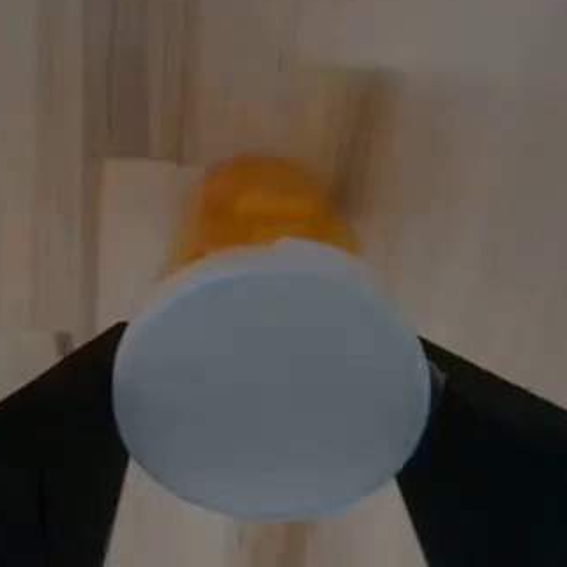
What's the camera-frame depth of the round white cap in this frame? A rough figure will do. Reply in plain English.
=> Approximately 8 cm.
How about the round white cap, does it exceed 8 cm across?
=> No.
